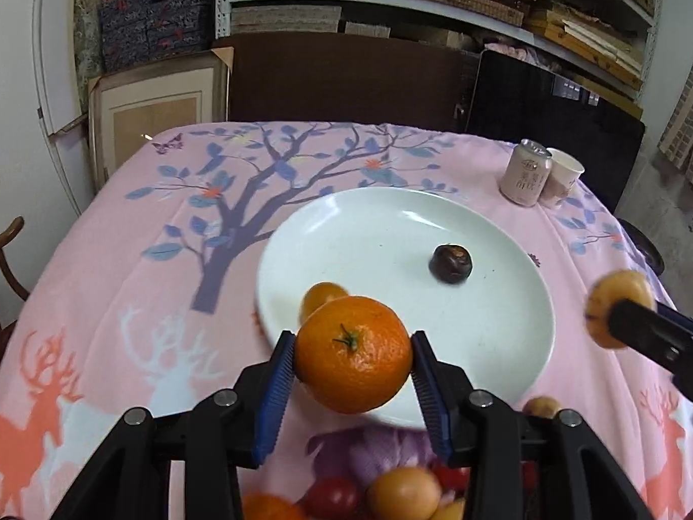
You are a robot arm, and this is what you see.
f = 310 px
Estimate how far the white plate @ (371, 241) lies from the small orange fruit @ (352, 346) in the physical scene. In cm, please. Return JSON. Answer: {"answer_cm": 21.9}
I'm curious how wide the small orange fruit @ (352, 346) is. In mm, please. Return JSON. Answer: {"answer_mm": 40}
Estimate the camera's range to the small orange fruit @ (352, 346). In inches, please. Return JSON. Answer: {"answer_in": 3.9}
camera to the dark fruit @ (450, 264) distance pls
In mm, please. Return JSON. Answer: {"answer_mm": 274}
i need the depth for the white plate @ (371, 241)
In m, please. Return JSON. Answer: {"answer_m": 0.311}
